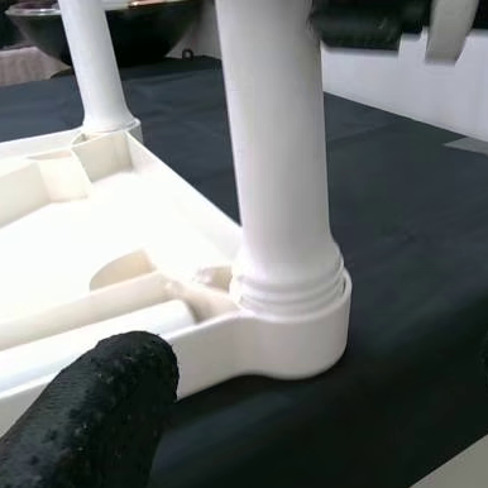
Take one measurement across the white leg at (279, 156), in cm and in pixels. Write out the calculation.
Actual size ~ 3.6 cm
Opposite edges: (233, 159), (326, 154)
Size in pixels = sqrt((326 - 233)**2 + (159 - 154)**2) = 93 px
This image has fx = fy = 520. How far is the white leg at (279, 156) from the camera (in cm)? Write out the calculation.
Depth = focal length * actual size / size in pixels = 520 * 3.6 / 93 = 20.1 cm
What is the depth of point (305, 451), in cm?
23.7
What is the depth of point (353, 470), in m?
0.259
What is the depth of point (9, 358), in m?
0.213
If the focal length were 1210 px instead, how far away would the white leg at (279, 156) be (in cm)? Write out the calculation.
Depth = focal length * actual size / size in pixels = 1210 * 3.6 / 93 = 46.8 cm
